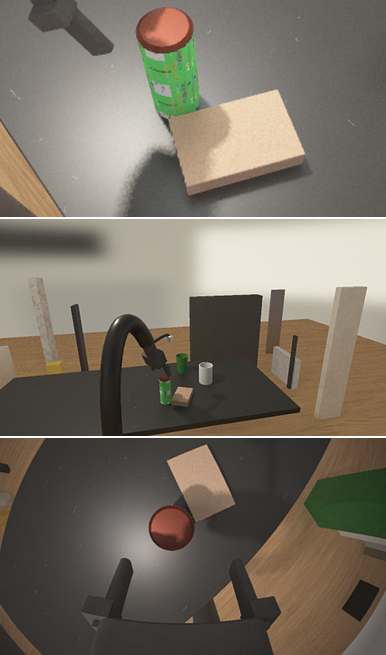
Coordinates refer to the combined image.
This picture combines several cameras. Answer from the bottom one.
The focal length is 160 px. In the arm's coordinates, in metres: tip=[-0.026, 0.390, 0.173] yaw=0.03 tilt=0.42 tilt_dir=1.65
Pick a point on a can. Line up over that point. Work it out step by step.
Can: pixel (171, 528)
Spot straight below the gripper: (182, 536)
Error right in the image ≈ -0.012 m
Error up in the image ≈ 0.030 m
Image right, in the arm's axes = (cos(yaw), sin(yaw)) = (cos(0.03), sin(0.03)) = (1.000, 0.030)
Image up, in the arm's axes = (-sin(yaw), cos(yaw)) = (-0.030, 1.000)
Move = error right × image right + error up × image up = -0.012 × (1.000, 0.030) + 0.030 × (-0.030, 1.000) = (-0.013, 0.030) m
Goal = tip + move = (-0.026, 0.390) + (-0.013, 0.030) = (-0.039, 0.420) m
Length of the move = √((-0.013)² + 0.030²) = 0.033 m
Lined up before moving (within 0.02 m)? 0.033 ≥ 0.02, so no
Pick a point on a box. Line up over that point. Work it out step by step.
Box: pixel (201, 482)
Spot straight below the gripper: (182, 536)
Error right in the image ≈ 0.031 m
Error up in the image ≈ 0.100 m
Image right, in the arm's axes = (cos(yaw), sin(yaw)) = (cos(0.03), sin(0.03)) = (1.000, 0.030)
Image up, in the arm's axes = (-sin(yaw), cos(yaw)) = (-0.030, 1.000)
Move = error right × image right + error up × image up = 0.031 × (1.000, 0.030) + 0.100 × (-0.030, 1.000) = (0.028, 0.101) m
Goal = tip + move = (-0.026, 0.390) + (0.028, 0.101) = (0.002, 0.491) m
Length of the move = √(0.028² + 0.101²) = 0.105 m
Lined up before moving (within 0.02 m)? 0.105 ≥ 0.02, so no
